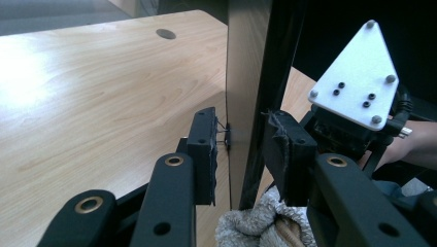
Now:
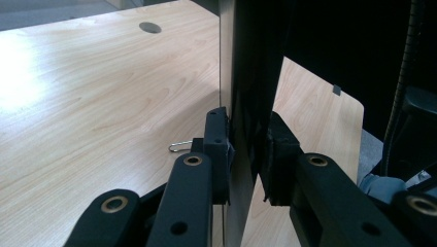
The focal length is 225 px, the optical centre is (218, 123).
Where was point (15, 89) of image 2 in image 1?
[48, 81]
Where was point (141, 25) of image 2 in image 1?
[158, 31]
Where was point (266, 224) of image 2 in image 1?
hidden
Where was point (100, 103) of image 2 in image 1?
[120, 98]
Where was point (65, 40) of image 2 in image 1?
[90, 41]
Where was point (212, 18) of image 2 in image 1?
[223, 27]
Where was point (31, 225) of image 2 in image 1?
[61, 197]
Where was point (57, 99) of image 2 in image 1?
[83, 92]
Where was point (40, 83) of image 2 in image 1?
[68, 78]
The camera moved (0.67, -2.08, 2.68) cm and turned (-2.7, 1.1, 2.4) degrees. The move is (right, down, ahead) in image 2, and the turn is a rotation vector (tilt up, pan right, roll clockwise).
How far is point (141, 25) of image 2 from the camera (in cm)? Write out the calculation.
Match in image 1: (158, 31)
Lens distortion: small
With the camera's turn undone = (158, 31) rotated by (2.7, -1.1, -2.4) degrees = (148, 21)
Shift in x = 148 - 141 = 7 px, too small to triangulate
Depth by eye ≈ 49.6 cm
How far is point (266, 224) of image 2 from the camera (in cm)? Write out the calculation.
Match in image 1: hidden, so can't triangulate
Depth by eye ≈ 27.5 cm
